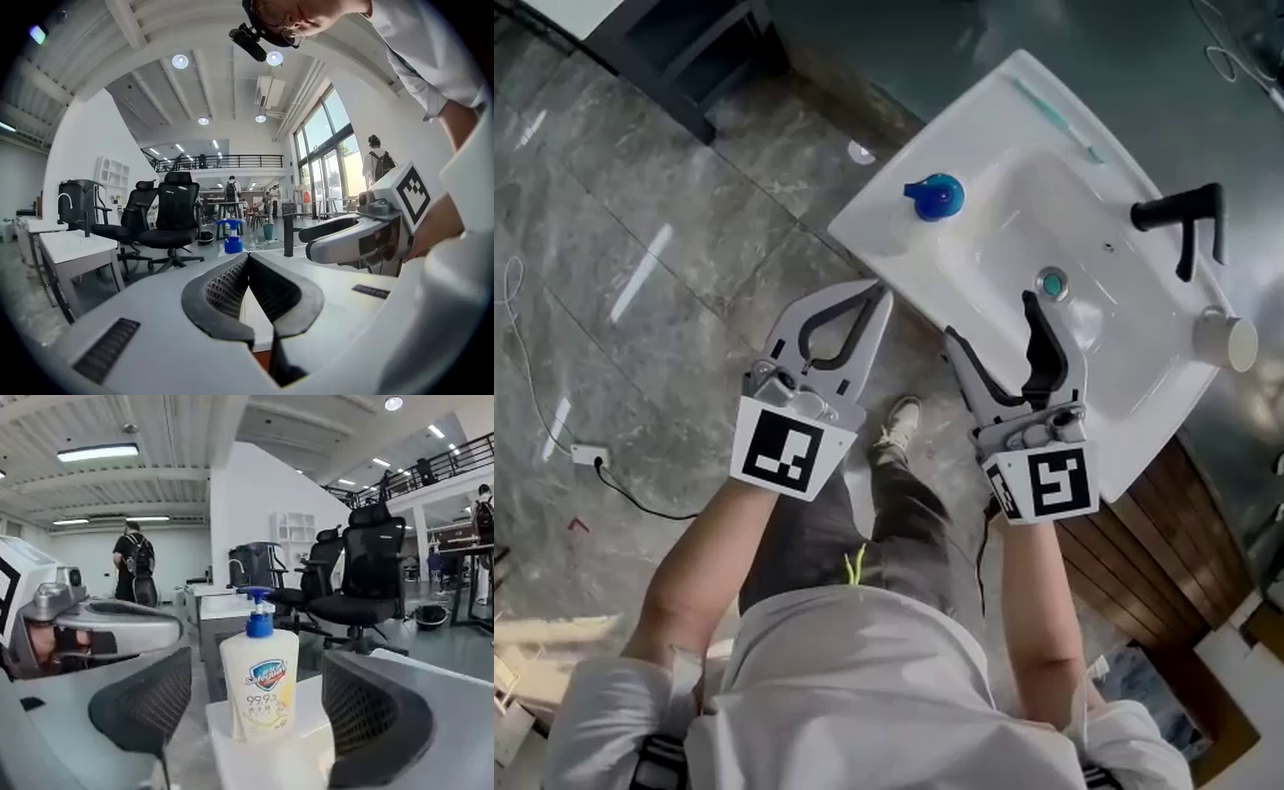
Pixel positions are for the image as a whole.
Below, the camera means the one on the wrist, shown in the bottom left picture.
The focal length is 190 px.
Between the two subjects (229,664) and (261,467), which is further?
(261,467)

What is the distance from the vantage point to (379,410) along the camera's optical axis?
3.557 meters

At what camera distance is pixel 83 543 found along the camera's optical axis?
462.1 cm

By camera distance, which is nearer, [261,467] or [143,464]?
[143,464]

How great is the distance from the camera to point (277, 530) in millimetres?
3651

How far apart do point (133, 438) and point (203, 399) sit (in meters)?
1.172

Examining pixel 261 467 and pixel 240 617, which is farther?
pixel 261 467

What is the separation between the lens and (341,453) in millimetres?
5572

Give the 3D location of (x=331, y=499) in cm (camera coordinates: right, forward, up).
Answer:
(215.9, 407.3, 231.9)

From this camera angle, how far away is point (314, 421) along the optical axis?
4401mm

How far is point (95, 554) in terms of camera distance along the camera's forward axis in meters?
4.799

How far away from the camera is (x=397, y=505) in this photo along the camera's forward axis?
14.624ft

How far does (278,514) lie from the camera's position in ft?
11.902

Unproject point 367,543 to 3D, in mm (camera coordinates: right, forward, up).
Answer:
(951, 1272, 360)

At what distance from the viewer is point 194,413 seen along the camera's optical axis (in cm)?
160.4

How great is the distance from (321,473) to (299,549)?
5.445 meters

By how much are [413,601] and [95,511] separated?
748.0 centimetres

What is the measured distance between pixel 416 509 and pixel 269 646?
671.3 centimetres

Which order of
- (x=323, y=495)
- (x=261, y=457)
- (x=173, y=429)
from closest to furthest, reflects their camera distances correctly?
(x=173, y=429)
(x=261, y=457)
(x=323, y=495)

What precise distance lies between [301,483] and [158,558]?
4.463m

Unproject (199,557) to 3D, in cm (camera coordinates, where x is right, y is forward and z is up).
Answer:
(-145.8, 553.3, 104.6)

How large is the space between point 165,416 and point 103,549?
479.7cm

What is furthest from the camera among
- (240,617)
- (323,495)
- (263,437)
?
(263,437)
